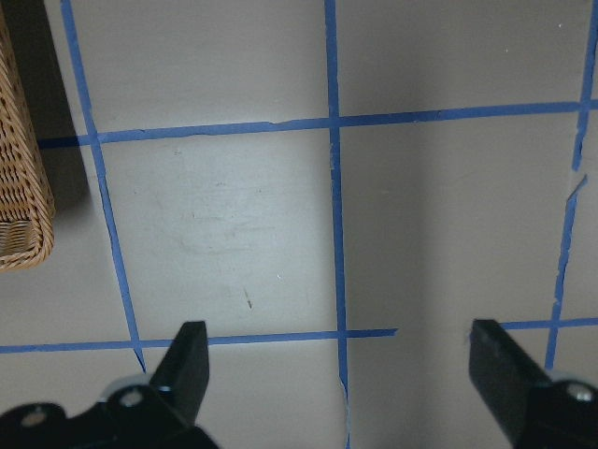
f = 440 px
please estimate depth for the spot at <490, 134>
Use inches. Roughly 16.7 in.
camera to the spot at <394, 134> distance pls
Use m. 0.426 m from the camera.
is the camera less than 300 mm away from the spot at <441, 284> no
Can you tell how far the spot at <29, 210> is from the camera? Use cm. Somewhere near 43.4 cm.
